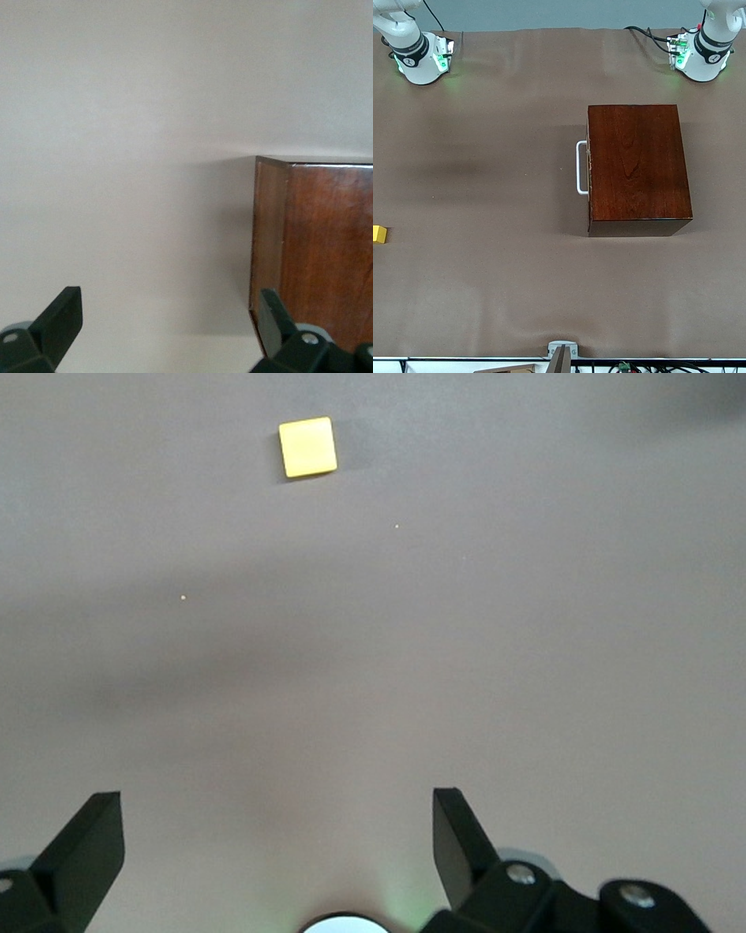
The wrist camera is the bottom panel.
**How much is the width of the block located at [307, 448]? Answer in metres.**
Close to 0.051 metres.

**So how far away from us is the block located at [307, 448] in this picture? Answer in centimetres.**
Roughly 50.7 centimetres from the viewpoint.

